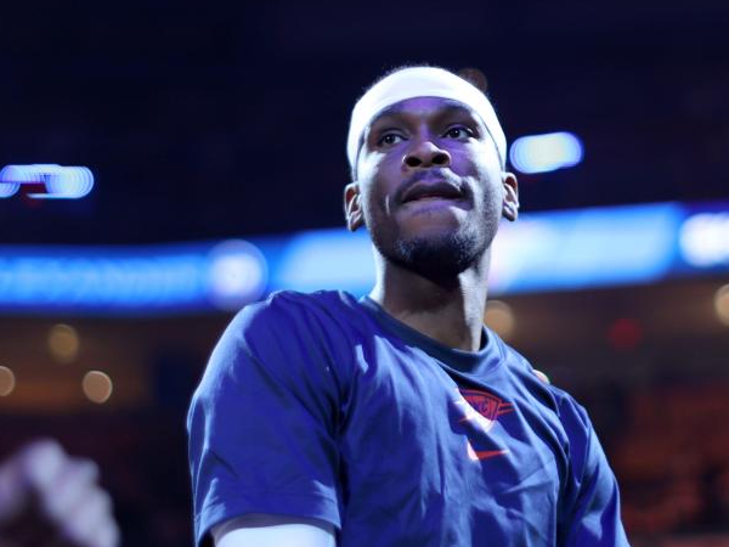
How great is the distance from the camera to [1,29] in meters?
22.6

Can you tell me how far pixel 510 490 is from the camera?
98.3 inches

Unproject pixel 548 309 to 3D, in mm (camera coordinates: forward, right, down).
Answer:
(21053, 2597, 507)

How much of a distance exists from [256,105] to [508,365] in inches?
769

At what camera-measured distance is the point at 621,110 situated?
21.8m

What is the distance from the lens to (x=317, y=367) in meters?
2.46

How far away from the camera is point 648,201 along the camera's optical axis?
19.5 m

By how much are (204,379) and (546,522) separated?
0.63 metres

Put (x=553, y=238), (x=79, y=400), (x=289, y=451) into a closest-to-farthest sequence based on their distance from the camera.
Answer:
(x=289, y=451)
(x=553, y=238)
(x=79, y=400)

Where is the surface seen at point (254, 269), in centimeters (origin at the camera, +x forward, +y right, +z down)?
(2017, -148, -6)

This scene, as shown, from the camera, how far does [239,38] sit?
23692mm

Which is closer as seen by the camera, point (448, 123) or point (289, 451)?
point (289, 451)

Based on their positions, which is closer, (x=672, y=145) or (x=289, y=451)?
(x=289, y=451)

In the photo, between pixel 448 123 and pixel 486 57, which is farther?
pixel 486 57

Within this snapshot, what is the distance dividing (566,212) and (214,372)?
17.5m

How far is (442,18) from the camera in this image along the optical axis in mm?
24038

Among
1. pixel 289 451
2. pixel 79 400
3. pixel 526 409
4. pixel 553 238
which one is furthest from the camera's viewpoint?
pixel 79 400

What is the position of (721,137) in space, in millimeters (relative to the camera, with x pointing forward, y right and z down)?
(20740, 4938, -1873)

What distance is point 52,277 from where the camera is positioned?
20.2m

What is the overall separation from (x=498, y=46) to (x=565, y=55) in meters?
1.03

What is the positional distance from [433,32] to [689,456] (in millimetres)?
8215

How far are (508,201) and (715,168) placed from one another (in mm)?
17321

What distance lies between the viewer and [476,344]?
2.79 m
